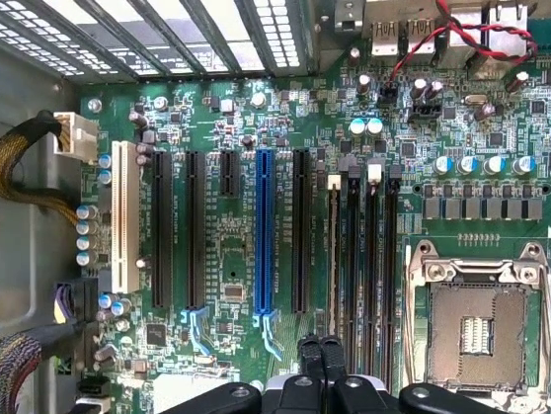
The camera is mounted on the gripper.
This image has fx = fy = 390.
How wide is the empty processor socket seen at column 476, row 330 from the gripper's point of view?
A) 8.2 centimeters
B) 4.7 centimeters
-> B) 4.7 centimeters
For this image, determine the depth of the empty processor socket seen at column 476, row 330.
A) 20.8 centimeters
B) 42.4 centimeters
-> A) 20.8 centimeters
